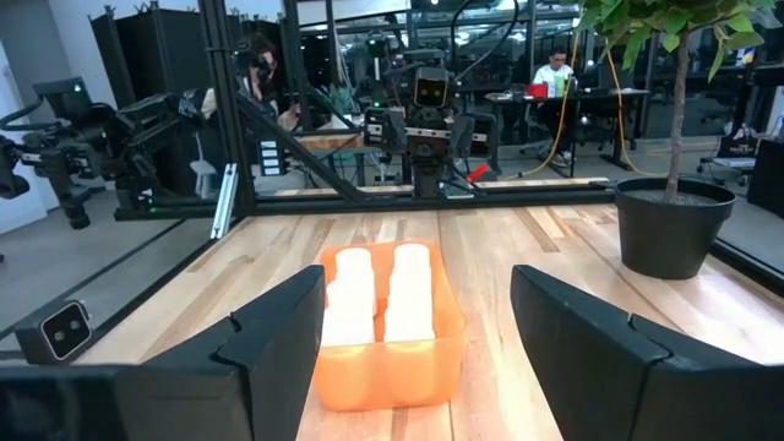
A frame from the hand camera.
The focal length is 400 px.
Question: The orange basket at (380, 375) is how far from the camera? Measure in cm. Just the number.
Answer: 28.1

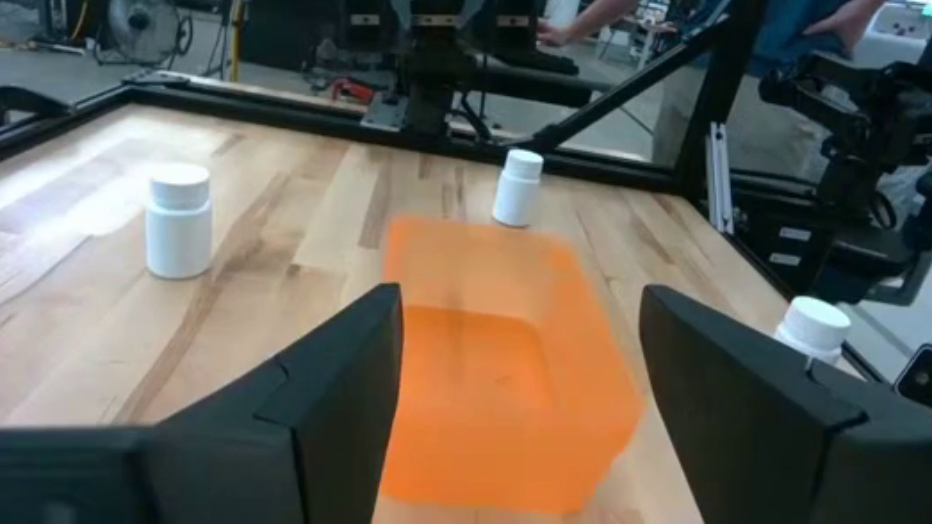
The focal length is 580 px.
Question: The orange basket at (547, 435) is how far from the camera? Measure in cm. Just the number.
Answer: 25.0

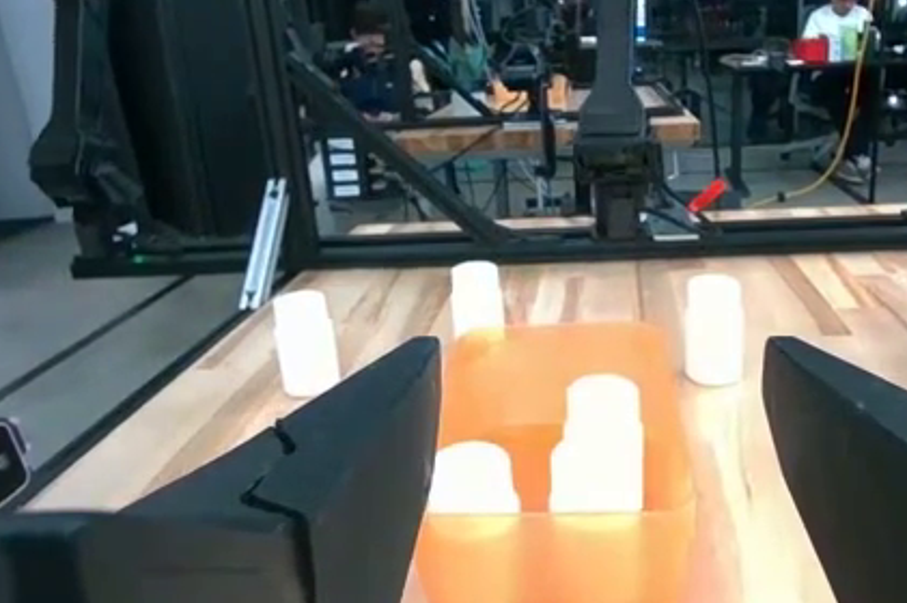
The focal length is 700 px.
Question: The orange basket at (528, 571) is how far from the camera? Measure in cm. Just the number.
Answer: 28.6

